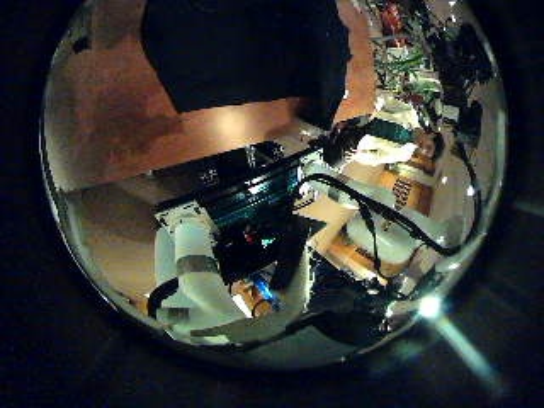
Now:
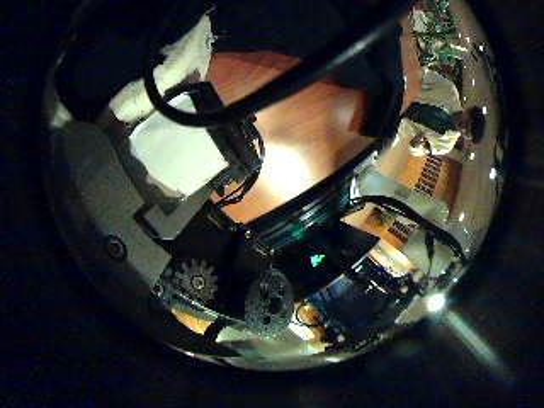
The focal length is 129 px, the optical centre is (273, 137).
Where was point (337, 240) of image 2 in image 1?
[285, 225]
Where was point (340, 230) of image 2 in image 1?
[290, 218]
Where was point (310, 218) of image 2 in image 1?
[256, 196]
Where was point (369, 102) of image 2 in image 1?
[299, 102]
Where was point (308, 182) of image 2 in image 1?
[250, 140]
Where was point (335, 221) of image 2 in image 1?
[285, 210]
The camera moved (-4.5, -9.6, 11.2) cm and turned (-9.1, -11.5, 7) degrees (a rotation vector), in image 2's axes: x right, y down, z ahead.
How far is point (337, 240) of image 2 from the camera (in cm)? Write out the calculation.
Same point in image 1: (285, 225)
Lens distortion: too large to triangulate
Depth ≈ 31.4 cm
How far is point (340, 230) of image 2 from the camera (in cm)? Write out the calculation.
Same point in image 1: (290, 218)
Lens distortion: too large to triangulate
Depth ≈ 35.2 cm
